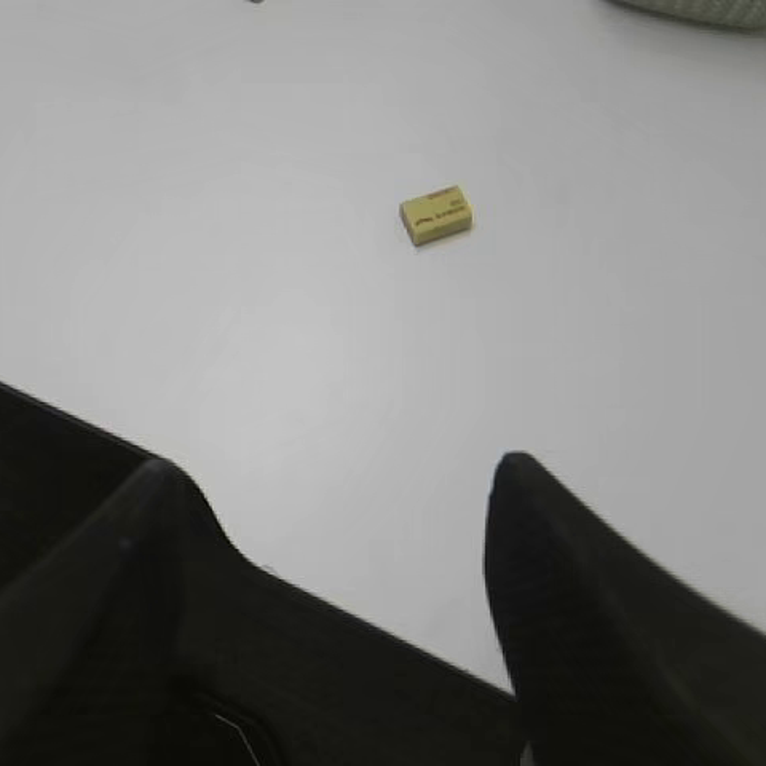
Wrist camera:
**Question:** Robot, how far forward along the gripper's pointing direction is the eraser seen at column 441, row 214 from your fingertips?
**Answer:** ~0.281 m

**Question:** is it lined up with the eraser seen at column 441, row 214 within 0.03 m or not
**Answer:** no

